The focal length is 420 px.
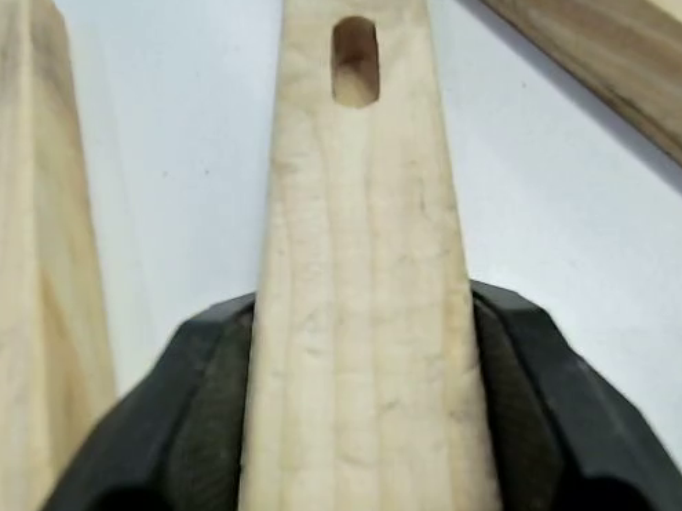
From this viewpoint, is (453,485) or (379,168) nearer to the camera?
(453,485)

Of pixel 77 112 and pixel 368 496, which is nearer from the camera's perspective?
pixel 368 496

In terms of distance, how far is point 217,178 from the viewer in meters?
0.119

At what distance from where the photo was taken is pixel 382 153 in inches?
3.58

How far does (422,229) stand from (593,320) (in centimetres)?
4.6

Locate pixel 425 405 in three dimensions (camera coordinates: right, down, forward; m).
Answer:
(0.014, 0.025, 0.068)

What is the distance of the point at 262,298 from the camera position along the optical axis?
79mm

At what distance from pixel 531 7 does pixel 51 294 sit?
148 millimetres

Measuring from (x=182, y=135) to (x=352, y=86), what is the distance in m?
0.054

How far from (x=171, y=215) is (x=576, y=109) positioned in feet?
0.380

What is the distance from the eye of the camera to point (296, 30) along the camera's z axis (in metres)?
0.110

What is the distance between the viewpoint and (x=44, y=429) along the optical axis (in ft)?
0.239

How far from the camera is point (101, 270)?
0.110 meters

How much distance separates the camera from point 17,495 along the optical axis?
0.068m

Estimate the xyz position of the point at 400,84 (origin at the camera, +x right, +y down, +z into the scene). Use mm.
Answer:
(14, -39, 99)

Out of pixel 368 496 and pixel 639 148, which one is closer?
pixel 368 496

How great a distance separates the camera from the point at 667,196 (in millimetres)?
106

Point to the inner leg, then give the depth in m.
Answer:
[361, 204], 0.086 m
